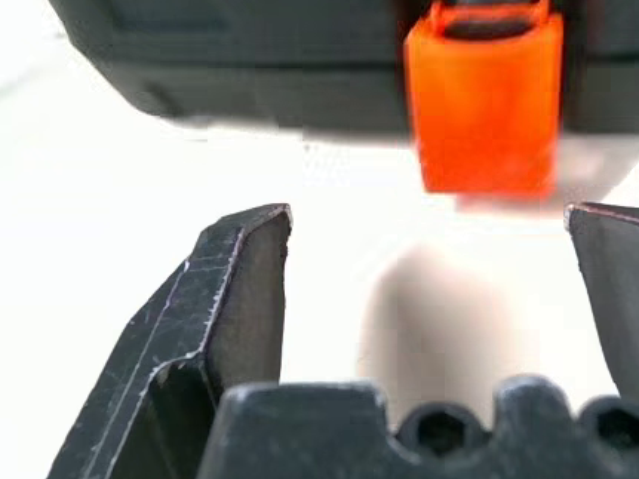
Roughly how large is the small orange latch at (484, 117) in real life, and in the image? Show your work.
Real size ~ 3.6 cm
Opposite edges: (484, 6), (484, 193)
Size in pixels = 193 - 6 = 187 px
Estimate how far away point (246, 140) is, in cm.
16.1
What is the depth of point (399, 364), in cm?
11.4
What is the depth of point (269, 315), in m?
0.087
